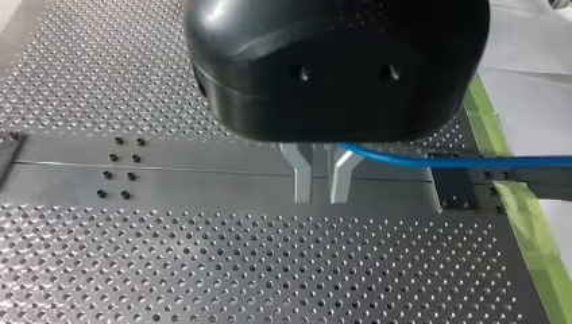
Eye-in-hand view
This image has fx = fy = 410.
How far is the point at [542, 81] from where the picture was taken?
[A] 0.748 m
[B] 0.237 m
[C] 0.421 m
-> A
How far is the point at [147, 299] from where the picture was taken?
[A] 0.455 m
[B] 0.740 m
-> A
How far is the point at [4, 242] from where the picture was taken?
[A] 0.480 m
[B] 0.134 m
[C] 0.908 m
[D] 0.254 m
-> A
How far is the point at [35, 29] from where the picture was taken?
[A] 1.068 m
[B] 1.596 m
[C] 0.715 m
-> C
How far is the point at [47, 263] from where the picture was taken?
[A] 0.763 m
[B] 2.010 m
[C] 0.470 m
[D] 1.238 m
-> C
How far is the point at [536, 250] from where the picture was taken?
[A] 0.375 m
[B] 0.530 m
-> B
